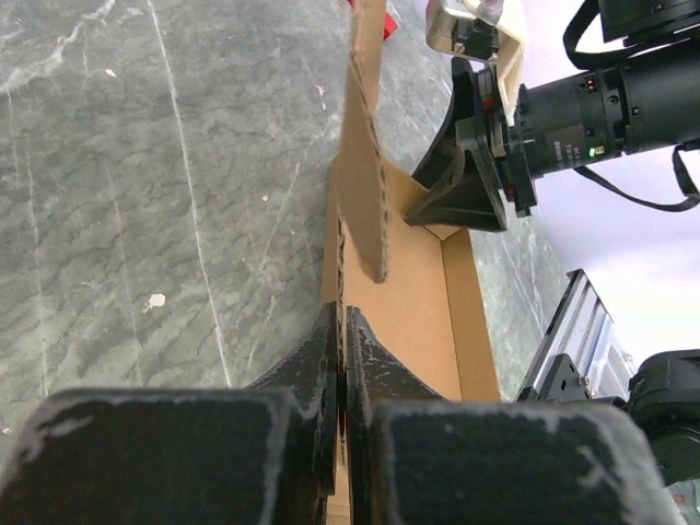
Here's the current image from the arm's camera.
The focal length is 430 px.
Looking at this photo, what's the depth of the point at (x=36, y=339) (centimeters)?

17.2 cm.

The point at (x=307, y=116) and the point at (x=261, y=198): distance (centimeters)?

9.5 cm.

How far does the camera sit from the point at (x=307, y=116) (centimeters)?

33.0 cm.

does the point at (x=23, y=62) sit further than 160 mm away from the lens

Yes.

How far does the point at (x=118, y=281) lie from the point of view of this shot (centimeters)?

20.0 cm.

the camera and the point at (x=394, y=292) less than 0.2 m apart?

No.

